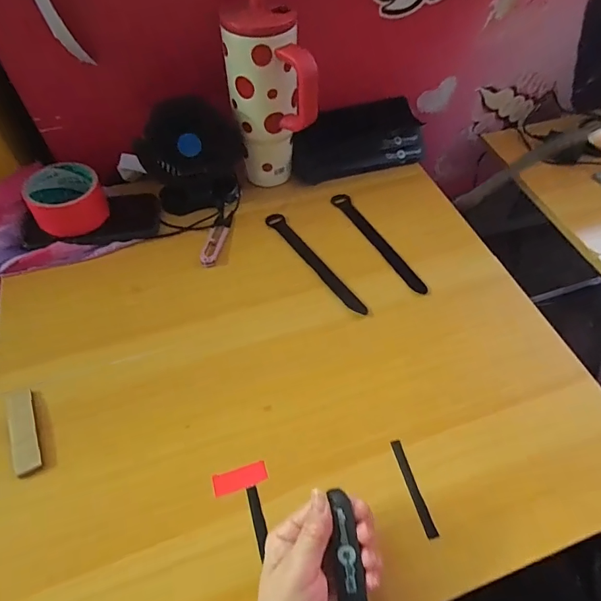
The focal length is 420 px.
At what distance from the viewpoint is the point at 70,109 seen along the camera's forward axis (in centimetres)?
55.0

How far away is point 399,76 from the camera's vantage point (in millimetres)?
631

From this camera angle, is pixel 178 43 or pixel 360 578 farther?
pixel 178 43

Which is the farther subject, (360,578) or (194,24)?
(194,24)

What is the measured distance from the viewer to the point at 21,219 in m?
0.55

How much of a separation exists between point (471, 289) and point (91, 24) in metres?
0.52

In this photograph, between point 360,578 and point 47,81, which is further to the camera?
point 47,81

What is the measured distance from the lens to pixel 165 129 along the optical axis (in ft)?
1.71

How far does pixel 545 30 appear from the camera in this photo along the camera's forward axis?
0.64 meters

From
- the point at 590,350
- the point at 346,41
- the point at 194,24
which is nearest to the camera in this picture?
the point at 194,24

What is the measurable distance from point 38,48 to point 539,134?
2.499ft

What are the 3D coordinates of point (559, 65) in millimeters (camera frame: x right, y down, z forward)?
(438, -398, 708)

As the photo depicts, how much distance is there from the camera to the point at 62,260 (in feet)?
1.72

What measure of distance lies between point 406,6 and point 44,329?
0.60 meters

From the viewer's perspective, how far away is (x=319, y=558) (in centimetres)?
29.3

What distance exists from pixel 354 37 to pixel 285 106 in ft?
0.50

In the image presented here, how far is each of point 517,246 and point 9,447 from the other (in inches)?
49.85

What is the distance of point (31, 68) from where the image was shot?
501 mm

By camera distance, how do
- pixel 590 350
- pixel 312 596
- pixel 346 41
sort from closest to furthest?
1. pixel 312 596
2. pixel 346 41
3. pixel 590 350

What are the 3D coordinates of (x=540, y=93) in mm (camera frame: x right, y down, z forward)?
(428, -368, 746)

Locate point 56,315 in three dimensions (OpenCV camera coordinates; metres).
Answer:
(-0.279, 0.018, 0.478)

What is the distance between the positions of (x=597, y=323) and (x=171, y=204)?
3.725 ft

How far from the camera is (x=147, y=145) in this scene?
0.52 metres
